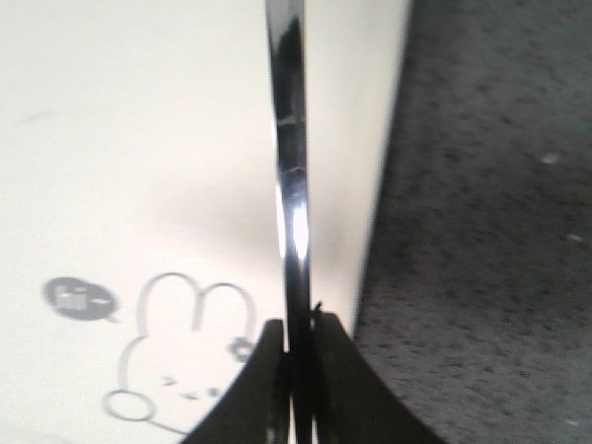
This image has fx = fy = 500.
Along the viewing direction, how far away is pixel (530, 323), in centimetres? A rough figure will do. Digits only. 20
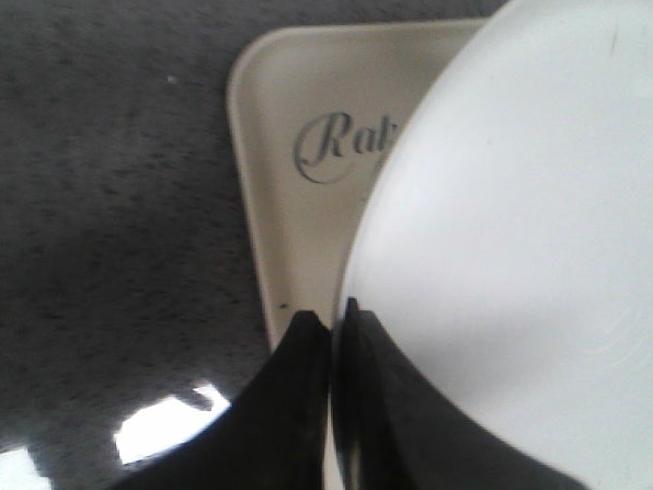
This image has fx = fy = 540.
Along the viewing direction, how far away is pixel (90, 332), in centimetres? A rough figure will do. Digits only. 21
